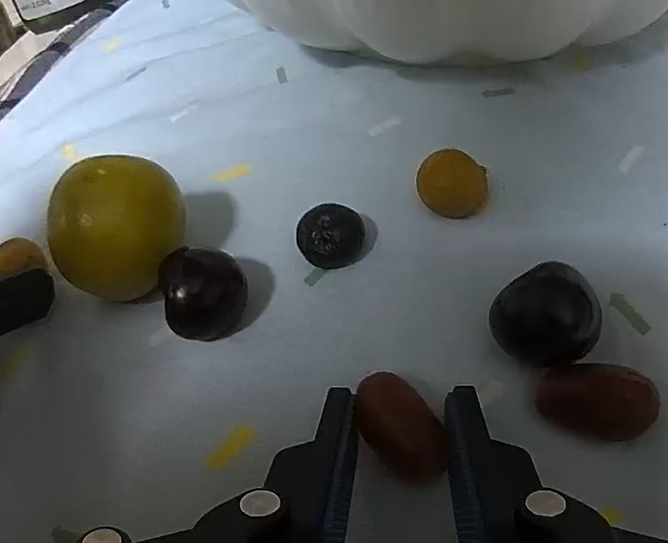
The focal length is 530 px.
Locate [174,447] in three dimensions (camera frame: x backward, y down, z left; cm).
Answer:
(-13.6, 4.8, 4.5)

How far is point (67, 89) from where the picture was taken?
27.7 centimetres

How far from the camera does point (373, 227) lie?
17.1 centimetres

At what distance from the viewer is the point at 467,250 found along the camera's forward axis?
0.16m

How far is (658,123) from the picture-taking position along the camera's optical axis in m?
0.18

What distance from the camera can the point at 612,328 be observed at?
132 mm

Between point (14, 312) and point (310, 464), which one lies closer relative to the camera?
point (310, 464)

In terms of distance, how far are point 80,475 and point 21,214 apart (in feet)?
0.43

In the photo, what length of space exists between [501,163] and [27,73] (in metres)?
0.32

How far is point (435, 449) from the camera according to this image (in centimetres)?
11.2

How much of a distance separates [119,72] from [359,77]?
0.15 meters

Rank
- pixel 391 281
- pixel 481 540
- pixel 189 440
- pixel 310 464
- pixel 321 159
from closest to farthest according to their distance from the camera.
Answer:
1. pixel 481 540
2. pixel 310 464
3. pixel 189 440
4. pixel 391 281
5. pixel 321 159

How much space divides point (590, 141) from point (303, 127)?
4.47 inches

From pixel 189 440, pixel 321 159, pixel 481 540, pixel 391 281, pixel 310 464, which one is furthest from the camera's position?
pixel 321 159

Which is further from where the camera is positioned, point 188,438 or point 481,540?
point 188,438

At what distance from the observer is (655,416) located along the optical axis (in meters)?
0.11

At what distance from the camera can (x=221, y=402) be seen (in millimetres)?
142

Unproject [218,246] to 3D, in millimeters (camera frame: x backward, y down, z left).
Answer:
(-179, -8, 40)

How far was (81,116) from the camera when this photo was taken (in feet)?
0.83

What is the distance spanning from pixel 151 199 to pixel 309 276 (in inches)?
2.14

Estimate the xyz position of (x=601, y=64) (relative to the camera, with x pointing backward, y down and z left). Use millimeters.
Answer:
(-209, -96, -121)

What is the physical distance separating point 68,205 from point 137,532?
3.79 inches

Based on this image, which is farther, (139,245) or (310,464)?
(139,245)
